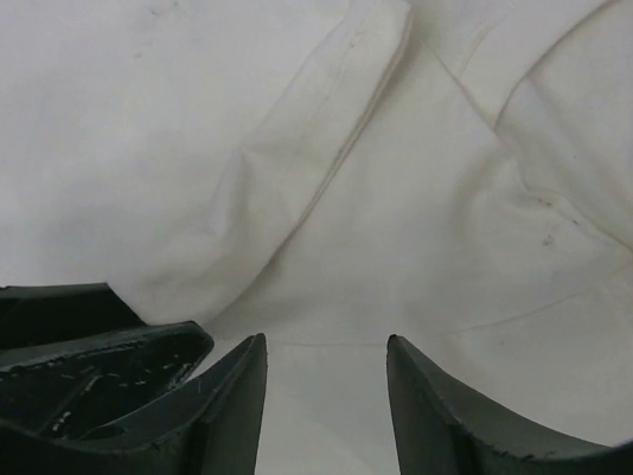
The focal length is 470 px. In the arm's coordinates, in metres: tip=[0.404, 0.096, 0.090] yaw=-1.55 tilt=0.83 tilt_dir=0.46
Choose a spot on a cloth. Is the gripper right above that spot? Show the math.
Cloth: pixel (326, 177)
Where the gripper would land: (395, 308)
Error right in the image ≈ -0.034 m
Error up in the image ≈ 0.060 m
Image right, in the arm's axes = (cos(yaw), sin(yaw)) = (cos(-1.55), sin(-1.55)) = (0.021, -1.000)
Image up, in the arm's axes = (-sin(yaw), cos(yaw)) = (1.000, 0.021)
Move = error right × image right + error up × image up = -0.034 × (0.021, -1.000) + 0.060 × (1.000, 0.021) = (0.059, 0.035) m
Target = tip + move = (0.404, 0.096) + (0.059, 0.035) = (0.463, 0.131) m
Length of the move = √(0.059² + 0.035²) = 0.069 m
Lined up (within 0.02 m)? 0.069 ≥ 0.02, so no
